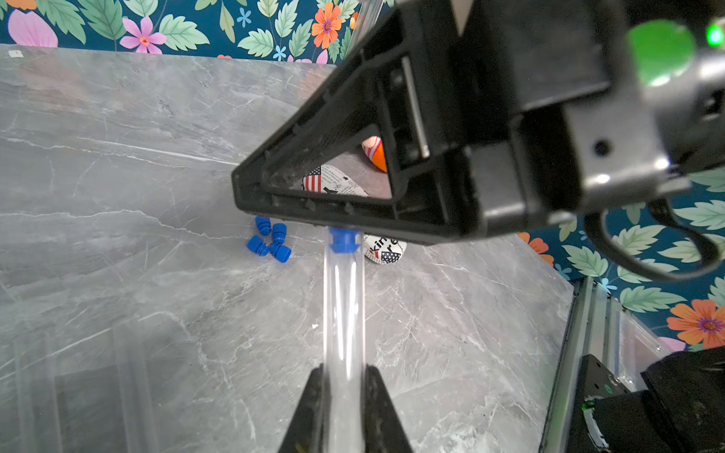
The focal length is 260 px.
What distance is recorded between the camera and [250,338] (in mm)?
225

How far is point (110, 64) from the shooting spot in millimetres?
353

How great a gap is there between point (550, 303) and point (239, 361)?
46.4cm

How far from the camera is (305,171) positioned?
4.60 inches

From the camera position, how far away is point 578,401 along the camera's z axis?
1.075 feet

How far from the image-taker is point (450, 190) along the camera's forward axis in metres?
0.071

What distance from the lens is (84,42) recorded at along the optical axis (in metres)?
0.364

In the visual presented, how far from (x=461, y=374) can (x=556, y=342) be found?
0.644ft

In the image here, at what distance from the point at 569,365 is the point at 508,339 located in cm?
9.9

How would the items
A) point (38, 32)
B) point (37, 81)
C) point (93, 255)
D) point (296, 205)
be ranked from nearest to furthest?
point (296, 205), point (93, 255), point (37, 81), point (38, 32)

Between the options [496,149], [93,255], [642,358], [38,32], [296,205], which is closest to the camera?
[496,149]

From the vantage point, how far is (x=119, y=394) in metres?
0.170

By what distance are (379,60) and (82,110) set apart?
1.304ft

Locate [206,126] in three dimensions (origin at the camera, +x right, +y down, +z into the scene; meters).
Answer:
(-0.217, -0.129, 0.357)

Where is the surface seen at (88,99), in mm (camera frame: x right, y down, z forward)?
(-328, -143, 302)

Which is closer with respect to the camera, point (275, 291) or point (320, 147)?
point (320, 147)

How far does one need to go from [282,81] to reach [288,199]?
1.695 ft

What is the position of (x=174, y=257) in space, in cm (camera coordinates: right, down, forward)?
(-17.6, 2.6, 23.8)

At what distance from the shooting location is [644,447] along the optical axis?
26.9 cm

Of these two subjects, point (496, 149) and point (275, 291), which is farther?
point (275, 291)

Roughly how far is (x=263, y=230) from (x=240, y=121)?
20.2 cm

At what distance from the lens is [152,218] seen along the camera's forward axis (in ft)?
0.822
